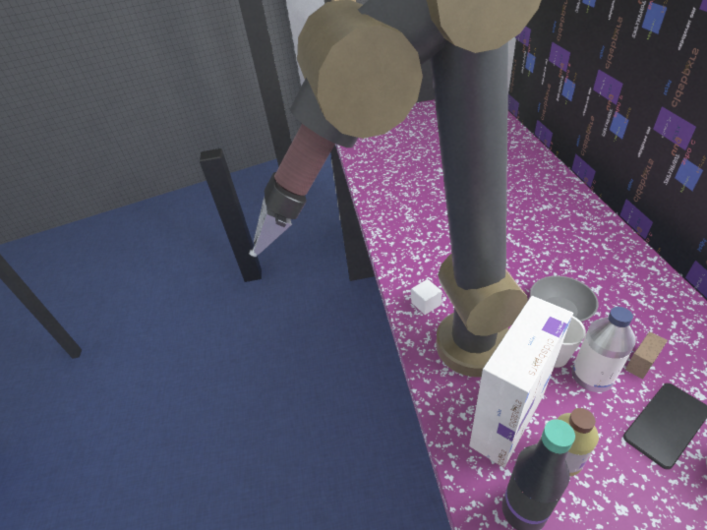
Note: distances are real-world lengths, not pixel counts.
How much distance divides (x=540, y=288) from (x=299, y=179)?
61.1 centimetres

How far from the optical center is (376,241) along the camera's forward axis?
1.09 metres

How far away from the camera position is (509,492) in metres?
0.58

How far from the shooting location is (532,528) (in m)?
0.59

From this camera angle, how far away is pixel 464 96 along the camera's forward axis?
1.516ft

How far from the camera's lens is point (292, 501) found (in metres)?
1.47

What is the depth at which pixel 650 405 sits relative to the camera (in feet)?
2.33

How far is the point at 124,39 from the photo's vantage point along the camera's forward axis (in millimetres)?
2400

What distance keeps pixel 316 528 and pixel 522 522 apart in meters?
1.02

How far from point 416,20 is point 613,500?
26.38 inches

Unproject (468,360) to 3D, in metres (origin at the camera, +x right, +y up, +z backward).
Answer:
(0.201, -0.166, -0.774)

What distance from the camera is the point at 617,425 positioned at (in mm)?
700

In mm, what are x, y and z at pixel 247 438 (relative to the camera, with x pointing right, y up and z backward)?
(-395, -644, -1649)

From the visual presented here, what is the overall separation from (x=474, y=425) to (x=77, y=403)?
1804 millimetres

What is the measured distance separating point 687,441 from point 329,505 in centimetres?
110.5

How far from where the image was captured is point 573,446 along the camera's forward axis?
0.60 meters

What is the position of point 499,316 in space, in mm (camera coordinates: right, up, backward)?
(228, -80, -694)

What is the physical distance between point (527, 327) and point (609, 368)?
0.698 ft
